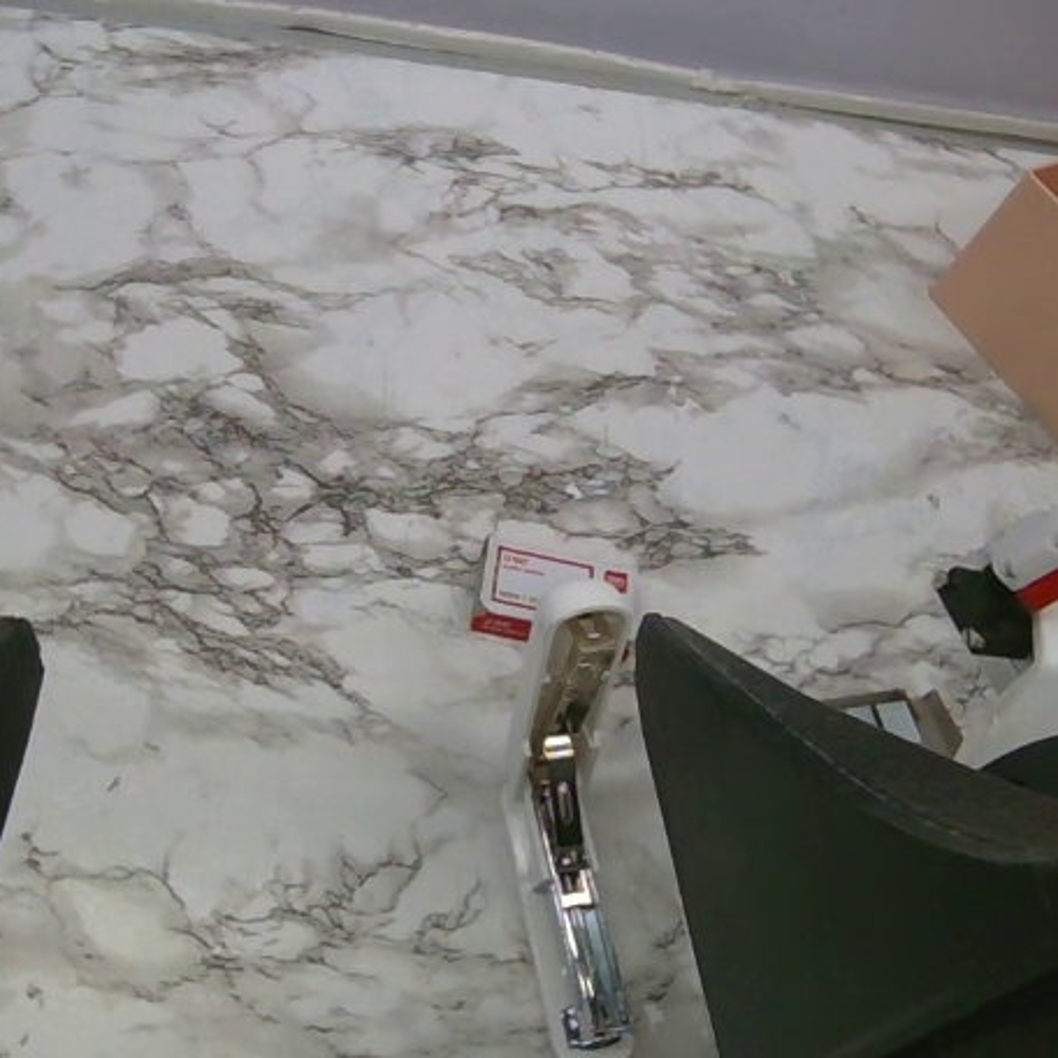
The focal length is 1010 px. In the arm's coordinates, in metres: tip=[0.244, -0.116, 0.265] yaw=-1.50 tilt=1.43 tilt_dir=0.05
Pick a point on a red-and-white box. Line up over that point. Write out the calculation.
Red-and-white box: pixel (520, 569)
Where the gripper would land: (269, 933)
Offset right in the picture ≈ 0.099 m
Offset up in the picture ≈ 0.144 m
Picture right, in the arm's axes = (cos(yaw), sin(yaw)) = (cos(-1.50), sin(-1.50)) = (0.071, -0.997)
Picture up, in the arm's axes = (-sin(yaw), cos(yaw)) = (0.997, 0.071)
Move = offset right · picture right + offset up · picture up = 0.099 · (0.071, -0.997) + 0.144 · (0.997, 0.071) = (0.151, -0.088) m
Goal = tip + move = (0.244, -0.116) + (0.151, -0.088) = (0.395, -0.204) m
Distance to move = √(0.151² + (-0.088)²) = 0.175 m
Lined up to begin with (within 0.02 m)? 0.175 ≥ 0.02, so no
